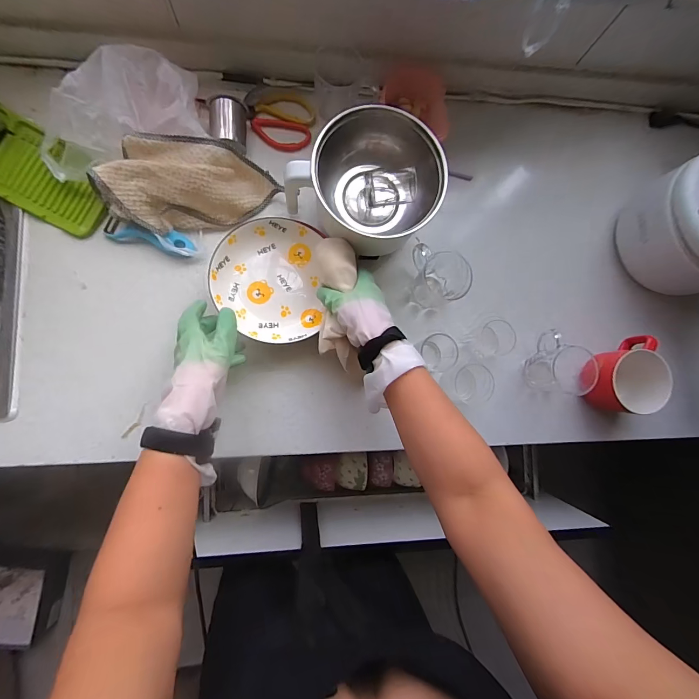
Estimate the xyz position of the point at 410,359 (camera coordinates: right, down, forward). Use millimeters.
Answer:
(68, 11, 391)

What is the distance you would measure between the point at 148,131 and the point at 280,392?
391 mm

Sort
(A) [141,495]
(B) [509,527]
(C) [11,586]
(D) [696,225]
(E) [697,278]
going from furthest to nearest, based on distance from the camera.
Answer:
(C) [11,586]
(E) [697,278]
(D) [696,225]
(A) [141,495]
(B) [509,527]

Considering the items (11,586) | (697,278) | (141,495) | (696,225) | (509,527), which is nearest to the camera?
(509,527)

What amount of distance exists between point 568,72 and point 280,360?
641mm

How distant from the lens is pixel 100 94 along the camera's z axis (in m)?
0.450

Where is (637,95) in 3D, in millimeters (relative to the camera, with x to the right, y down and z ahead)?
(490, -431, 598)

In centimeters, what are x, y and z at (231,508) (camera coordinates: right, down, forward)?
(-24.6, 33.2, 73.1)

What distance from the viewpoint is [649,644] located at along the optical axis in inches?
8.52

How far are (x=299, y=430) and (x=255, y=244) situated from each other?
28.3cm

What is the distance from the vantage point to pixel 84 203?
1.668 feet

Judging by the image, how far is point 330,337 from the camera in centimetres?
45.8

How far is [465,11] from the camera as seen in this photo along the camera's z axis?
1.571 ft

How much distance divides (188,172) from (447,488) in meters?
0.500

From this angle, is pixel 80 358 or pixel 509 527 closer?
pixel 509 527

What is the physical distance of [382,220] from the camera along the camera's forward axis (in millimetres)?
510

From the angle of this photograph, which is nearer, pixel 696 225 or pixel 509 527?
pixel 509 527

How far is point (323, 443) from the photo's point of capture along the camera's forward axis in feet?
1.744

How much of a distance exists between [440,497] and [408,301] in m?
0.307

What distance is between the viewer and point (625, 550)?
971mm

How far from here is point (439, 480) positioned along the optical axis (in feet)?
1.154

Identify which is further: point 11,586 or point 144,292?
point 11,586

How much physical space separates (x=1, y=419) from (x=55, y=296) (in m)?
0.178
